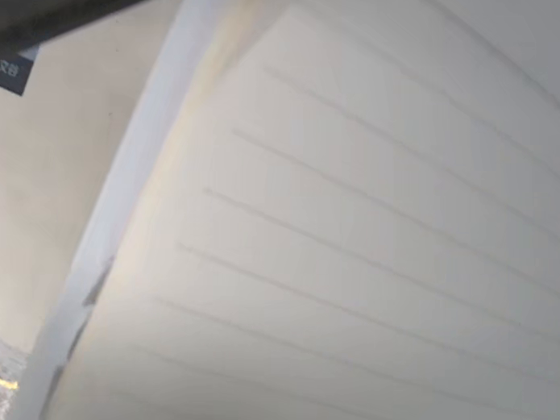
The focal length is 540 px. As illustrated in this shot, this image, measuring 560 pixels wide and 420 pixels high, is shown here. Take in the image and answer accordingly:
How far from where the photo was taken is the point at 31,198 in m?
0.159

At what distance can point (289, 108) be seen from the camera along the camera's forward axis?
0.080m

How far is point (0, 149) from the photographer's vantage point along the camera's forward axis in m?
0.158

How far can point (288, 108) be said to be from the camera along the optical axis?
0.080 metres

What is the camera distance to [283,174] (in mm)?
83

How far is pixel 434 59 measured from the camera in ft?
0.305

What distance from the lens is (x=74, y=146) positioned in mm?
162

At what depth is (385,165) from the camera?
93 millimetres

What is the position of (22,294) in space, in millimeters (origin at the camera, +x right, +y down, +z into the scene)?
(-81, 25, 157)

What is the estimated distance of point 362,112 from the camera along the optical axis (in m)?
0.087
